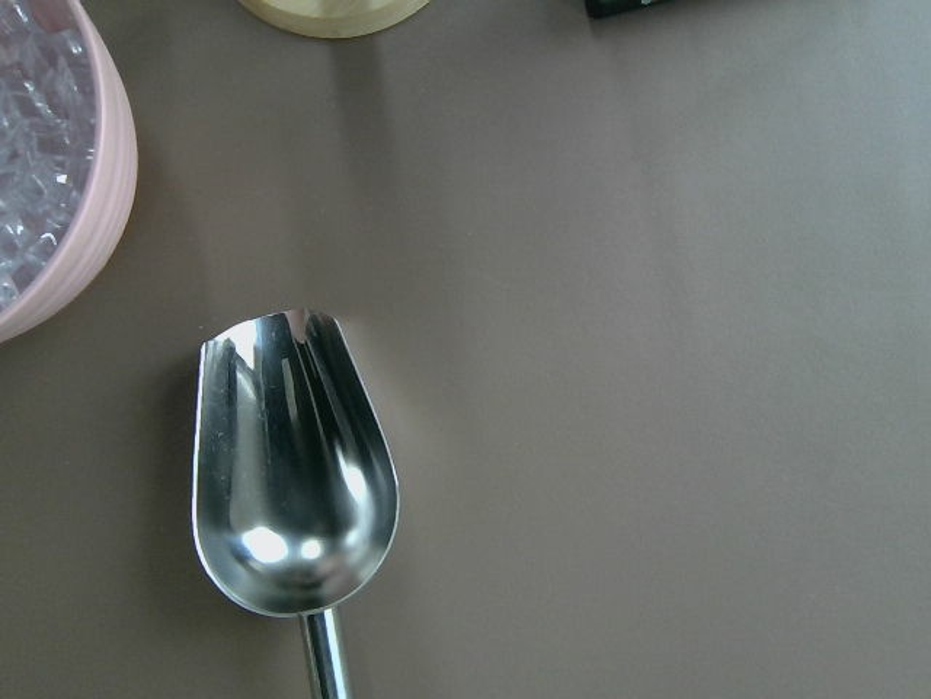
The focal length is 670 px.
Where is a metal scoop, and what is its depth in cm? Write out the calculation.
Position in the image: (296, 481)
Endpoints: (194, 500), (397, 507)
Apparent size = sqrt((397 - 194)^2 + (507 - 500)^2) = 203 px
Real size ≈ 9.8 cm
Depth = focal length * real size / apparent size = 670 * 9.8 / 203 = 32.3 cm
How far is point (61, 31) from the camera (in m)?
0.30
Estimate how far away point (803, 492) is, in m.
0.35
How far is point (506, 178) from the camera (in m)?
0.36
